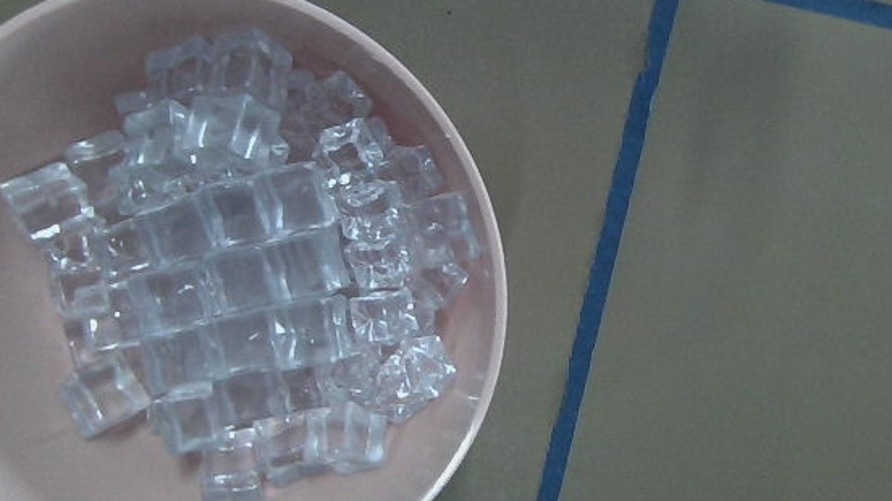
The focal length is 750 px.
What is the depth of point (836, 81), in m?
0.324
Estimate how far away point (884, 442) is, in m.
0.347
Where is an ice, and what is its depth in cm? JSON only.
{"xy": [104, 396], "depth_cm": 29.5}
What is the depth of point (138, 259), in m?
0.282
